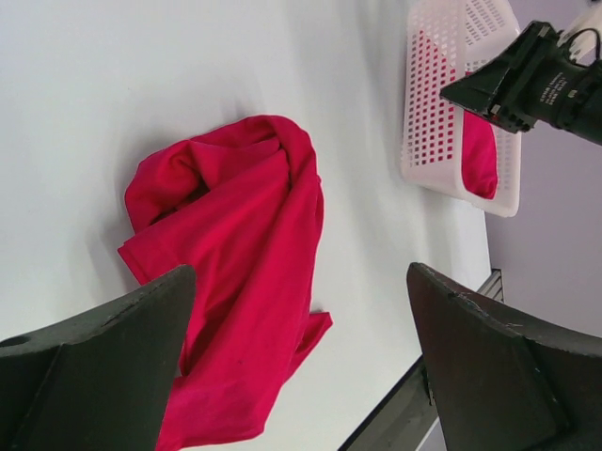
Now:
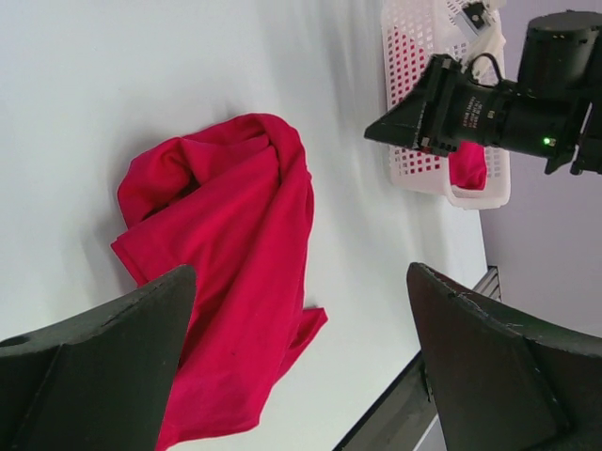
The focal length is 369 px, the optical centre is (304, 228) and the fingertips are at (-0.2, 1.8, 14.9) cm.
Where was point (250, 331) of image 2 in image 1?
[258, 338]
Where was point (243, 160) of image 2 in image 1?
[253, 163]
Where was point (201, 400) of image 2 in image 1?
[207, 408]
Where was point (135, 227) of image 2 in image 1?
[143, 232]
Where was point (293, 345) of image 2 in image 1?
[299, 349]
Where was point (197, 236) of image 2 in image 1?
[205, 242]
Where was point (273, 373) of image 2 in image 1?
[280, 381]
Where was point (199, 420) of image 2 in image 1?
[205, 427]
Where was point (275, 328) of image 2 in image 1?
[282, 335]
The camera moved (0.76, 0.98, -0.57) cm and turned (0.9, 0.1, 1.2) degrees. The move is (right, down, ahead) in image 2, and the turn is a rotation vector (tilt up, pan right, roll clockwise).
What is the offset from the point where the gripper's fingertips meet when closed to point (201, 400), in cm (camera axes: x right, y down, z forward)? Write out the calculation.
Same point in image 1: (207, 408)
Lens distortion: small
Corrected for the turn = (207, 408) rotated by (-0.9, -0.1, -1.2) degrees = (209, 417)
Parallax in y = 417 - 400 = 17 px
Pixels from centre = 417 - 228 = 189 px
Depth = (focal length × move down - pixels from centre × move ahead) / parallax = (369 × 0.98 - 189 × (-0.57)) / 17 = (361.62 - (-107.73)) / 17 = 469.35 / 17 = 27.6 cm
Right of the camera = (x - centre x) × depth / focal length = (201 - 304) × 27.6 / 369 = -7.7 cm
Down from the camera = (y - centre y) × depth / focal length = (400 - 228) × 27.6 / 369 = 12.9 cm
From the fingertips = (right, down, depth) - fingertips = (-7.7, 12.9, 27.6) - (-0.2, 1.8, 14.9) = (-7.5, 11.1, 12.7) cm
Between the fingers? no
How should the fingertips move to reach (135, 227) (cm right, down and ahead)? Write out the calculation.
Same point in image 1: (143, 232)
Lens distortion: small
Corrected for the turn = (143, 232) rotated by (-0.9, -0.1, -1.2) degrees = (142, 241)
Parallax in y = 241 - 227 = 14 px
Pixels from centre = 241 - 228 = 13 px
Depth = (focal length × move down - pixels from centre × move ahead) / parallax = (369 × 0.98 - 13 × (-0.57)) / 14 = (361.62 - (-7.41)) / 14 = 369.03 / 14 = 26.4 cm
Right of the camera = (x - centre x) × depth / focal length = (135 - 304) × 26.4 / 369 = -12.1 cm
Down from the camera = (y - centre y) × depth / focal length = (227 - 228) × 26.4 / 369 = -0.1 cm
From the fingertips = (right, down, depth) - fingertips = (-12.1, -0.1, 26.4) - (-0.2, 1.8, 14.9) = (-11.9, -1.9, 11.5) cm
Between the fingers? no
